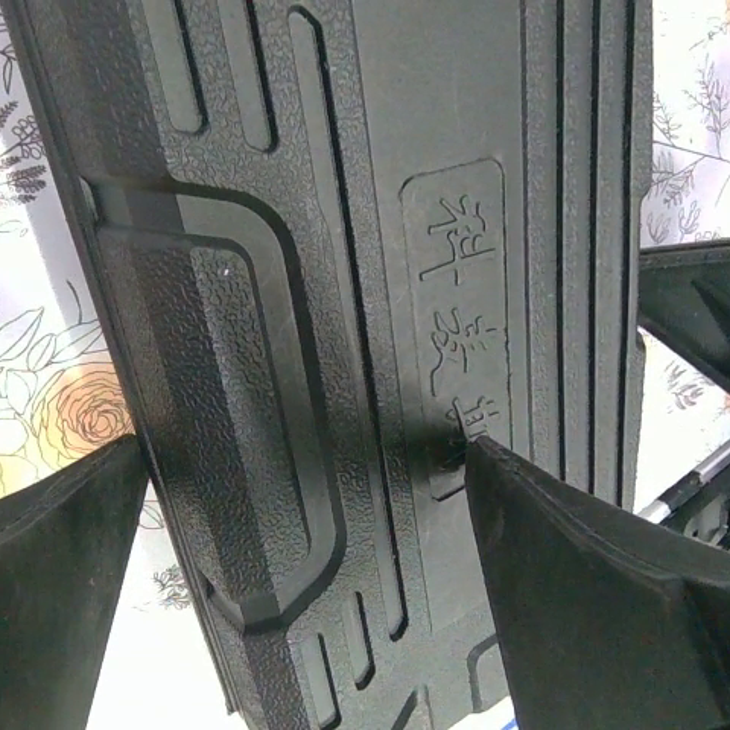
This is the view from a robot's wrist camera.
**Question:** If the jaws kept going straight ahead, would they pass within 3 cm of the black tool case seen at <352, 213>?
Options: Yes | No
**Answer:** No

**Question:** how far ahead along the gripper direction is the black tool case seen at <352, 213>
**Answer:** 1.4 cm.

